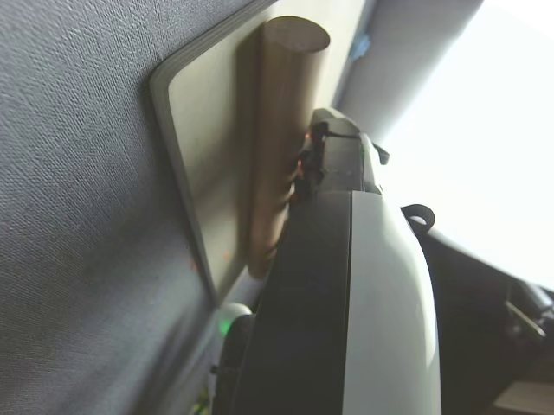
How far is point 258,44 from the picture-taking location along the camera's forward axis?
0.421 ft

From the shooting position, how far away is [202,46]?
0.104 m

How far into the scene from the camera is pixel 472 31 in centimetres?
29.8

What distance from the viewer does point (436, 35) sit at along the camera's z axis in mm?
311
